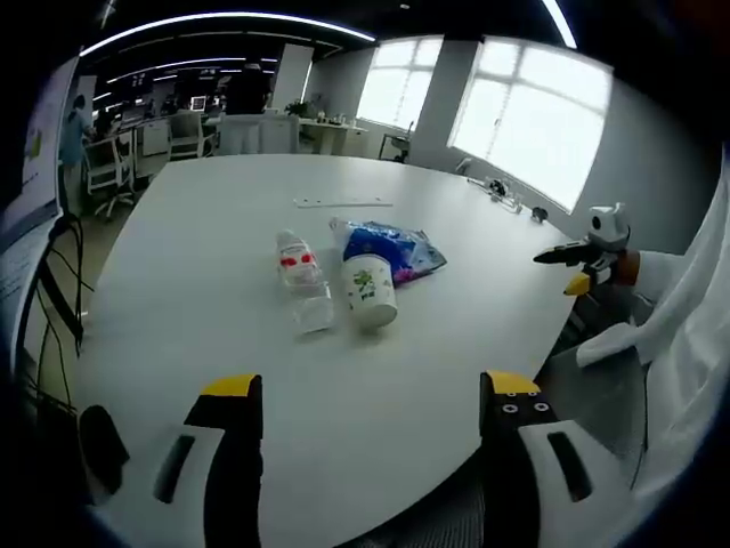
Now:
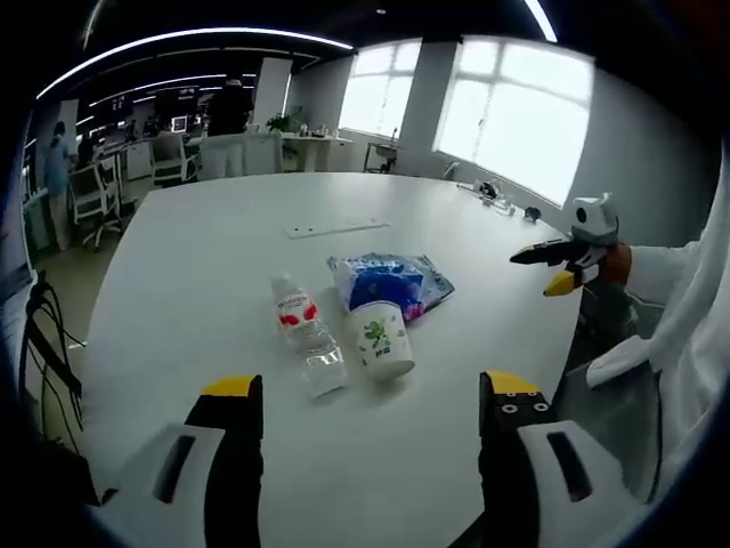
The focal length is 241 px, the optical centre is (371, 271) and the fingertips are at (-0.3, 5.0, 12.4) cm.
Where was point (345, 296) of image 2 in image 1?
[341, 251]
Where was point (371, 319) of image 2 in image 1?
[360, 268]
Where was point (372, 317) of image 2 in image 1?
[361, 267]
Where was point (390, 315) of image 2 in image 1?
[379, 267]
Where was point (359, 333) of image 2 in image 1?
[349, 281]
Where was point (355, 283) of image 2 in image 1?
[350, 238]
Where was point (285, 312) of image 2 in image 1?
[285, 256]
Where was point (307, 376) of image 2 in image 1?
[298, 314]
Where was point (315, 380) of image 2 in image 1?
[305, 318]
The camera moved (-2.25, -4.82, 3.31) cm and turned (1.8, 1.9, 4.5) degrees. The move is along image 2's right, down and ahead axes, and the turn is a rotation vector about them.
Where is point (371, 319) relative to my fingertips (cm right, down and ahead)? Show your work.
In image 1: (360, 268)
Lens distortion: small
Corrected for the turn = (360, 268) rotated by (-1.8, -1.9, -4.5) degrees = (352, 277)
Disparity in y = 277 − 319 = -42 px
Pixels from centre = 277 − 271 = 6 px
Depth = (focal length × move down − pixels from centre × move ahead) / disparity = (241 × (-4.82) − 6 × 3.31) / (-42) = (-1161.62 − 19.86) / (-42) = -1181.48 / (-42) = 28.1 cm
Right of the camera = (x − centre x) × depth / focal length = (371 − 371) × 28.1 / 241 = 0.0 cm
Down from the camera = (y − centre y) × depth / focal length = (319 − 271) × 28.1 / 241 = 5.6 cm
Offset = (right, down, depth) − fingertips = (0.0, 5.6, 28.1) − (-0.3, 5.0, 12.4) = (0.3, 0.6, 15.7) cm
Between the fingers? no
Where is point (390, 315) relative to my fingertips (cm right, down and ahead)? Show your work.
In image 1: (379, 267)
Lens distortion: small
Corrected for the turn = (379, 267) rotated by (-1.8, -1.9, -4.5) degrees = (371, 274)
Disparity in y = 274 − 315 = -41 px
Pixels from centre = 274 − 271 = 3 px
Depth = (focal length × move down − pixels from centre × move ahead) / disparity = (241 × (-4.82) − 3 × 3.31) / (-41) = (-1161.62 − 9.93) / (-41) = -1171.55 / (-41) = 28.6 cm
Right of the camera = (x − centre x) × depth / focal length = (390 − 371) × 28.6 / 241 = 2.3 cm
Down from the camera = (y − centre y) × depth / focal length = (315 − 271) × 28.6 / 241 = 5.2 cm
Offset = (right, down, depth) − fingertips = (2.3, 5.2, 28.6) − (-0.3, 5.0, 12.4) = (2.6, 0.2, 16.2) cm
Between the fingers? no
